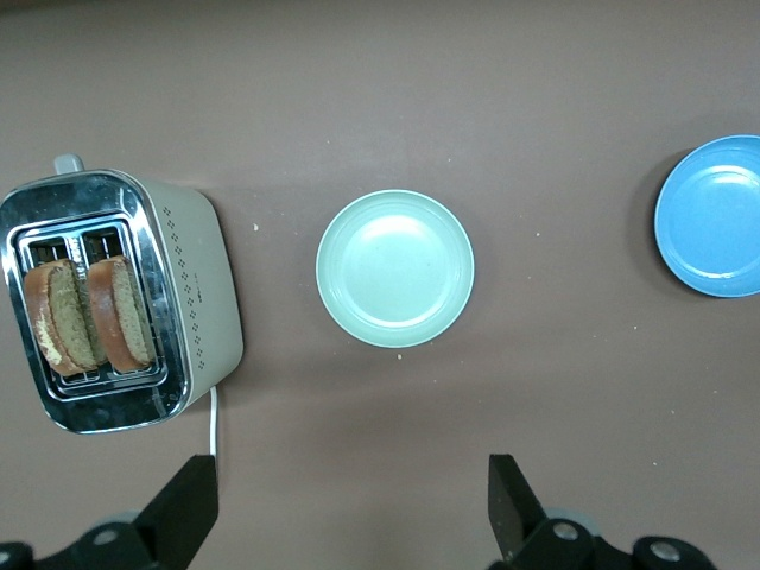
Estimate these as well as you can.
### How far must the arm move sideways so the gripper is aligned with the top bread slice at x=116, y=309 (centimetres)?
left by 22.3 cm

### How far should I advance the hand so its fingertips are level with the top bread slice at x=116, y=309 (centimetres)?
23.6 cm

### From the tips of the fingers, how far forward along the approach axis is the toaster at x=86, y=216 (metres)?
0.263 m

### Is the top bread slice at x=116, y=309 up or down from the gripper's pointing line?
up

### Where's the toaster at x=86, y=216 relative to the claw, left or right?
left

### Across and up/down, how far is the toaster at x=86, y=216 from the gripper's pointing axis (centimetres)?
left by 26.2 cm, then up by 10.7 cm

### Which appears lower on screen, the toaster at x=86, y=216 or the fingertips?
the fingertips

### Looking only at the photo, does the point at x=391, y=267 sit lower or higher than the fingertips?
higher

